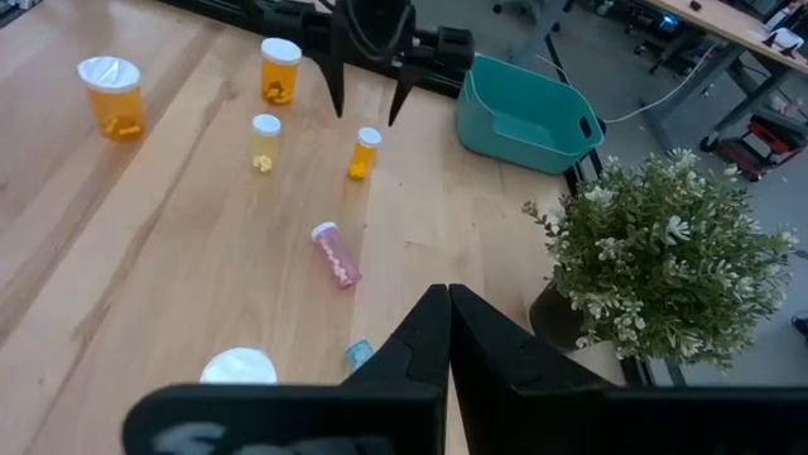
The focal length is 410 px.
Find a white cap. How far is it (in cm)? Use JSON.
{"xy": [107, 73], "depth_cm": 36.2}
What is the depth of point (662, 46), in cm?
352.8
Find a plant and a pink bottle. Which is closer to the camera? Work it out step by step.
Plant: at (669, 272), depth ≈ 28.0 cm
Pink bottle: at (326, 238), depth ≈ 39.5 cm
Depths: 28.0 < 39.5
Closer to the camera: plant
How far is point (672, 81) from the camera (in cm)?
357.9
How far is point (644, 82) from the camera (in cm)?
337.4
